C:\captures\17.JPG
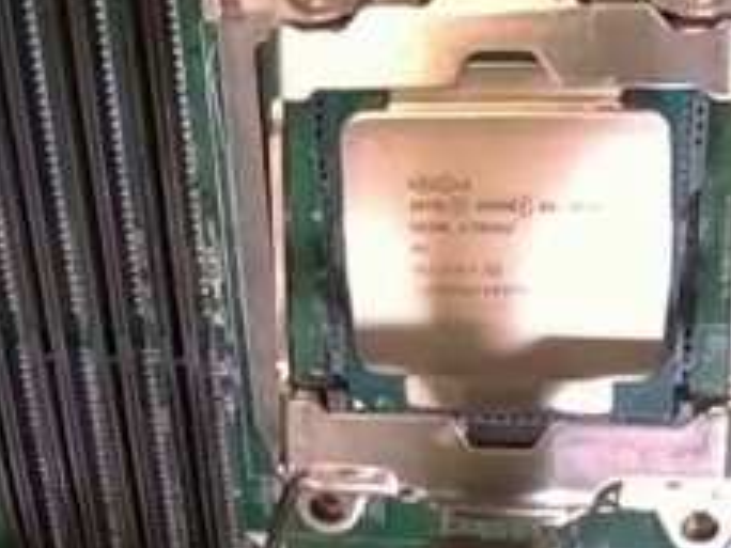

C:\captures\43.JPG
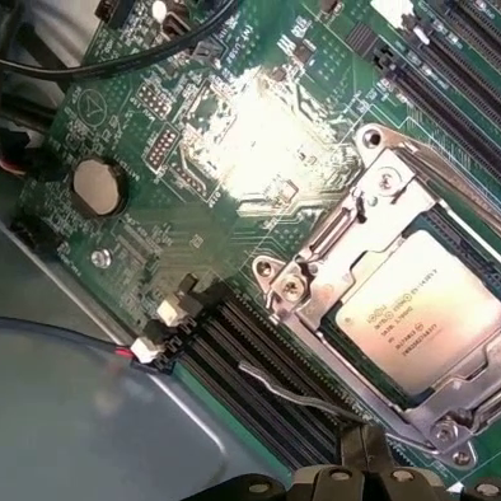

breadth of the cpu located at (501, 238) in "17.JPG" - 43 millimetres
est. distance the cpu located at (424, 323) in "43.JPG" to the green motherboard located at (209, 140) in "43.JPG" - 93 millimetres
